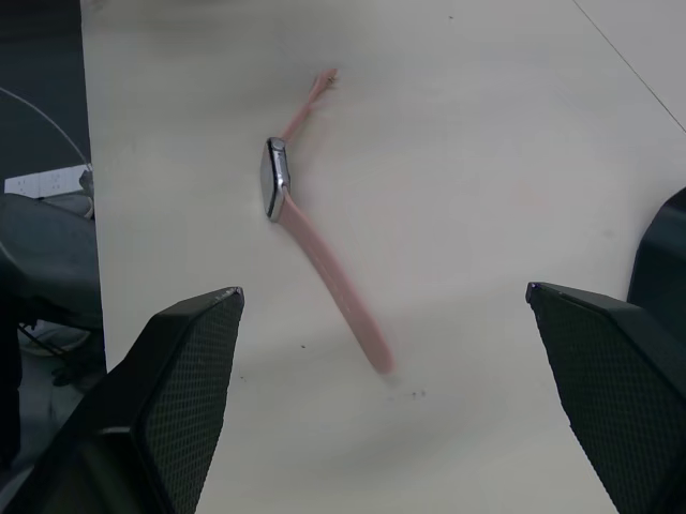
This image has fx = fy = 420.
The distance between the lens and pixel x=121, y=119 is 27 cm.
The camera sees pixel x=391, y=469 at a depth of 18 cm.
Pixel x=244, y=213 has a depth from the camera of 24 cm.
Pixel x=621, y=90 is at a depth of 32 cm.
